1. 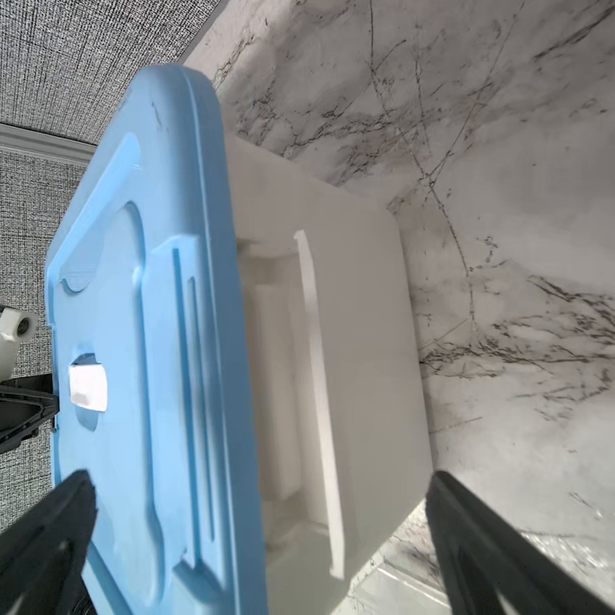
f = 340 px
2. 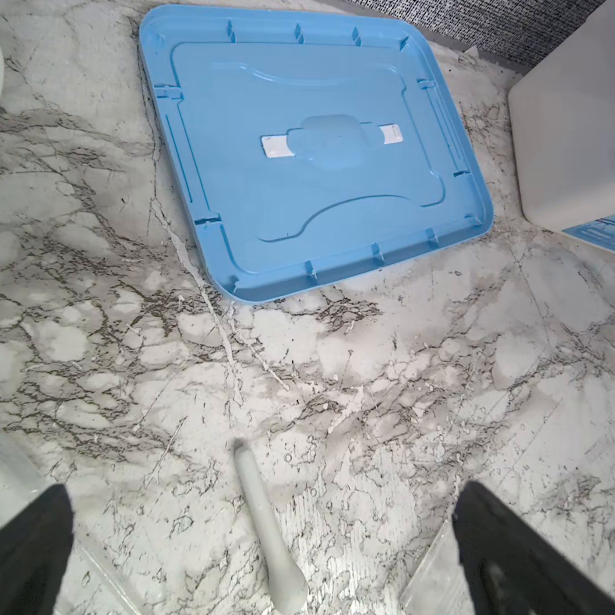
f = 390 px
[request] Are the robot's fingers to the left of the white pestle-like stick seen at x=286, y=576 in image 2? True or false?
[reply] true
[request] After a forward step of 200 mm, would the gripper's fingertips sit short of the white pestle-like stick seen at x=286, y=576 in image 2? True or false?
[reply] false
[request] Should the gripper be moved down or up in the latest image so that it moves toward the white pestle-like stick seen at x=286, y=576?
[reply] down
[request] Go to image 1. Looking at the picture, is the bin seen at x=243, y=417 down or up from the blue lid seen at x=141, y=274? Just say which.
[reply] down
